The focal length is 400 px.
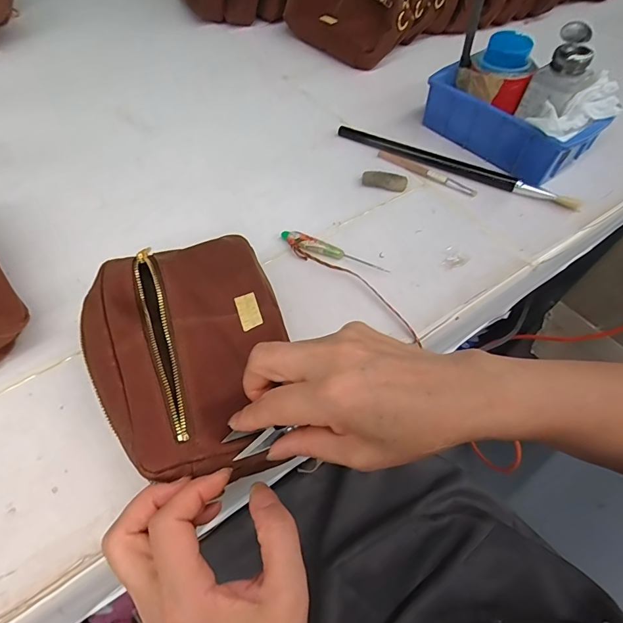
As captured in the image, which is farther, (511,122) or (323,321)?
(511,122)

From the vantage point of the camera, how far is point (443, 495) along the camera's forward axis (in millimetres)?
450

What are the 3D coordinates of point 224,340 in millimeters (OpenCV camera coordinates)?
(-61, 20, 282)

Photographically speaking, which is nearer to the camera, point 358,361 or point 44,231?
point 358,361

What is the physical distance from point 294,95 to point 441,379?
1.746 ft

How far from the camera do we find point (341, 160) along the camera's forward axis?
1.681ft

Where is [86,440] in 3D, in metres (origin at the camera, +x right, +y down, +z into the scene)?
(-0.168, 0.096, 0.301)

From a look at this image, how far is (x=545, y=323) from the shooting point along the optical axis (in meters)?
0.906

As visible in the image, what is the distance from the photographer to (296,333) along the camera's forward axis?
37.2cm

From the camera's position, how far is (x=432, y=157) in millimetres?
505

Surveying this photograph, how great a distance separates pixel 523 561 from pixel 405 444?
29.2 cm

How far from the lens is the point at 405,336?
0.358m

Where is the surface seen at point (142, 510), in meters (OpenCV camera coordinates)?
(-0.092, 0.108, 0.219)

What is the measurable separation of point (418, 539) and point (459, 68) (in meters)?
0.568

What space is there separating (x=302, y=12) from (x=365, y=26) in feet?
0.414

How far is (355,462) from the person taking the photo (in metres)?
0.218

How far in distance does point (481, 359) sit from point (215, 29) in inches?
31.72

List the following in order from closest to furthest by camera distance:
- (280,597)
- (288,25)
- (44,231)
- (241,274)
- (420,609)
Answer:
(280,597) < (241,274) < (420,609) < (44,231) < (288,25)

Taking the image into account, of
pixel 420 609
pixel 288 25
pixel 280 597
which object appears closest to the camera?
pixel 280 597

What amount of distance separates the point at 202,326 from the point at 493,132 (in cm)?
42.6

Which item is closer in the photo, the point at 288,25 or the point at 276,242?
the point at 276,242

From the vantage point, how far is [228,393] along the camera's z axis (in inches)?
10.58

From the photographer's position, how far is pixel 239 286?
30.5cm
